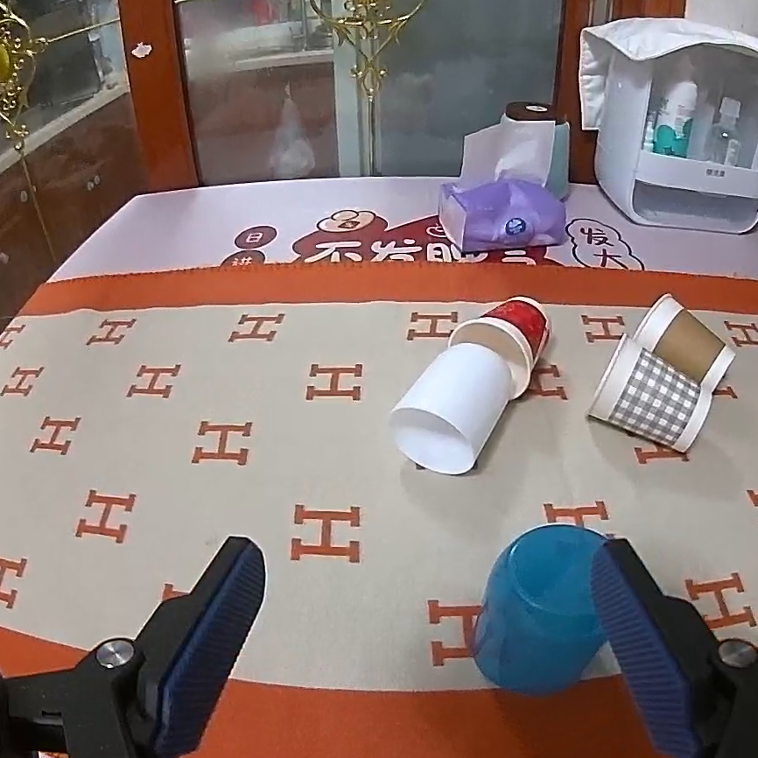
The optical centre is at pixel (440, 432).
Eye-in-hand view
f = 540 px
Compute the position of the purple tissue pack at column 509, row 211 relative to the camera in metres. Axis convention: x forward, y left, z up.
(0.618, -0.095, 0.226)
